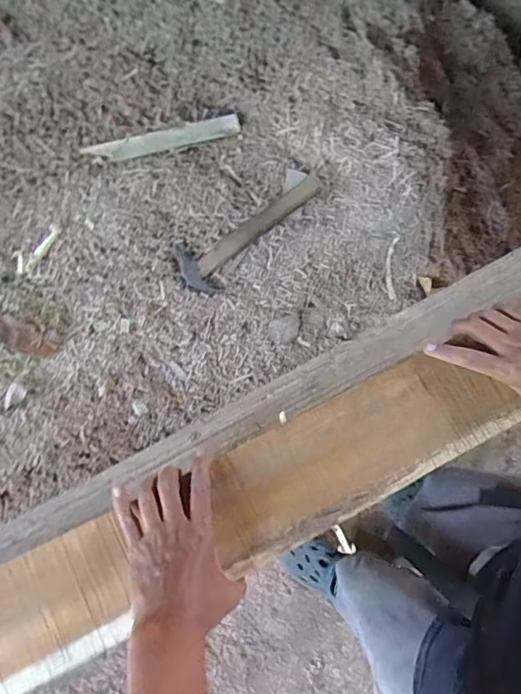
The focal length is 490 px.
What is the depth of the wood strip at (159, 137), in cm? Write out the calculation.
Edge pixels: (80, 154), (238, 118)
Real size ~ 25.3 cm
Apparent size = sqrt((238 - 80)**2 + (154 - 118)**2) = 162 px
Distance from the camera = focal length * real size / apparent size = 490 * 25.3 / 162 = 76.5 cm
